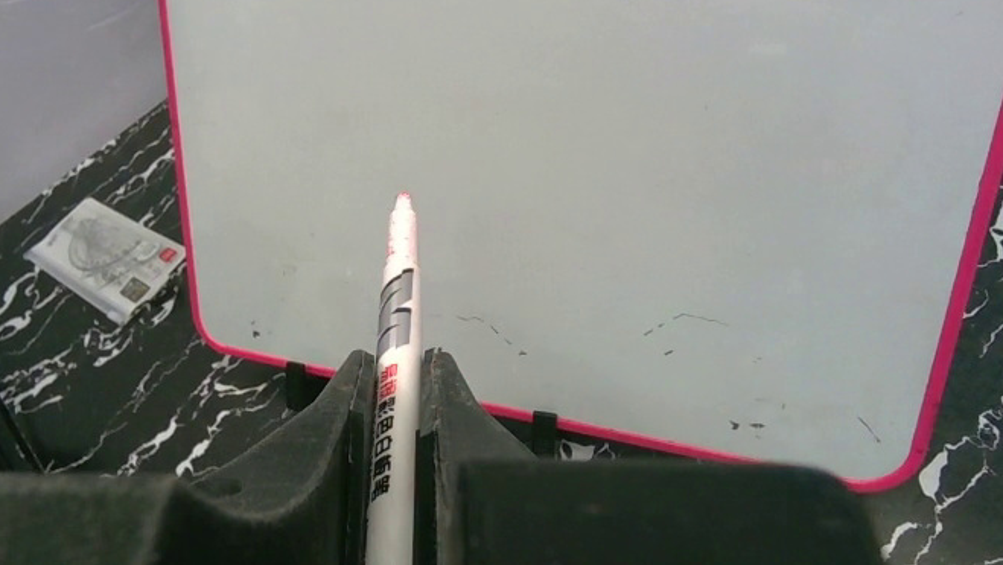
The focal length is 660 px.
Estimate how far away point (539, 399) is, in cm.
35.8
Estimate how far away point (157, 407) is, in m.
0.47
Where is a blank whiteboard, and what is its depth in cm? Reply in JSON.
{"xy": [673, 102], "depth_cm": 27.9}
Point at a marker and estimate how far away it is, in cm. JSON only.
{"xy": [391, 510], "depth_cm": 10.9}
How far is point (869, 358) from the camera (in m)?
0.28
